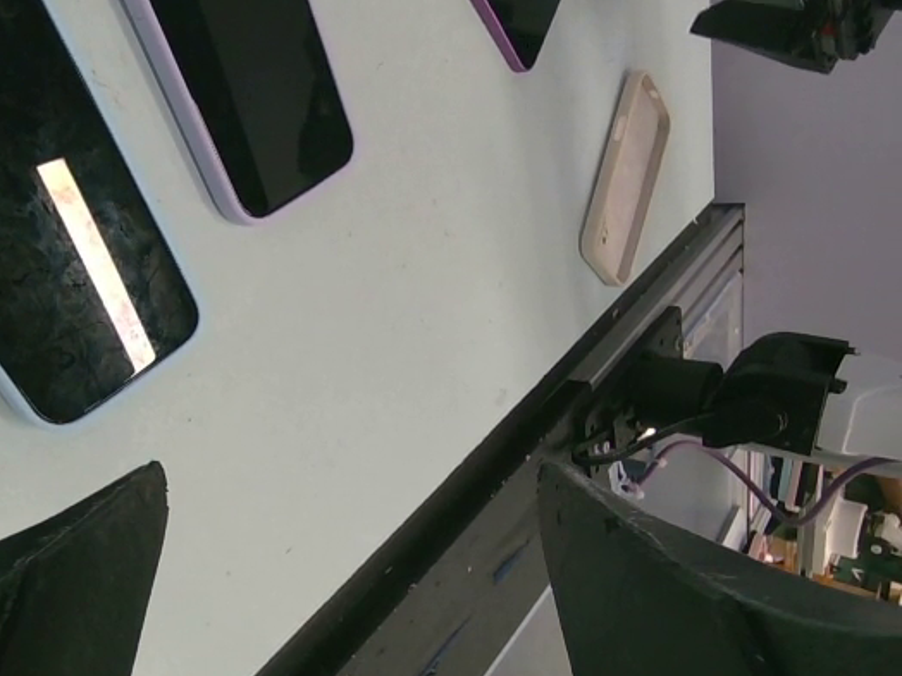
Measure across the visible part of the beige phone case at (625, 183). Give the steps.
Actual span ≈ 15.6 cm
Opposite edges: (600, 275), (653, 83)
Apparent span = √((653 − 600)² + (275 − 83)²) = 199 px
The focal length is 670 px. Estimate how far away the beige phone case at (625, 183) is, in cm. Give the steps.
Distance = focal length × actual span ÷ apparent span = 670 × 15.6 ÷ 199 = 52.5 cm
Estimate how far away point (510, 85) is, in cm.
39.2
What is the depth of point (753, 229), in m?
0.742
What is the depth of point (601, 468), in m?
0.550
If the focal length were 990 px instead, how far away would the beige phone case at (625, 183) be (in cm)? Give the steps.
Distance = focal length × actual span ÷ apparent span = 990 × 15.6 ÷ 199 = 77.6 cm
